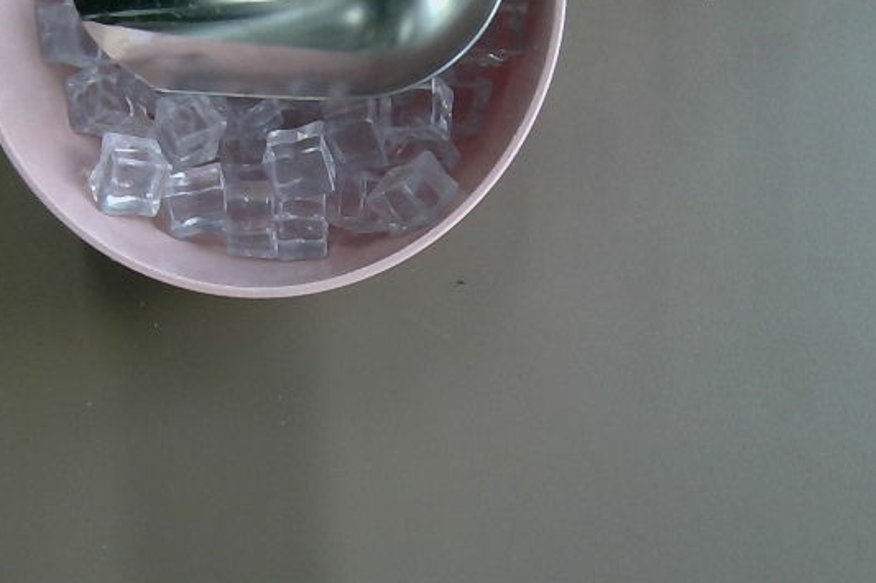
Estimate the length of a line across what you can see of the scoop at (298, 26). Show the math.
Physical size ≈ 13.8 cm
Edge pixels: (86, 26), (485, 26)
Apparent size = 485 - 86 = 399 px
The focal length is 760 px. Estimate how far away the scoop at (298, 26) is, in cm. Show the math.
Depth = focal length · physical size / apparent size = 760 · 13.8 / 399 = 26.3 cm
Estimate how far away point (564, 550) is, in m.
0.345
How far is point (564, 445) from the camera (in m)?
0.343
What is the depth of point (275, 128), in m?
0.288
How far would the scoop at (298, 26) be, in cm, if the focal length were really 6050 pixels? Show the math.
Depth = focal length · physical size / apparent size = 6050 · 13.8 / 399 = 209.2 cm
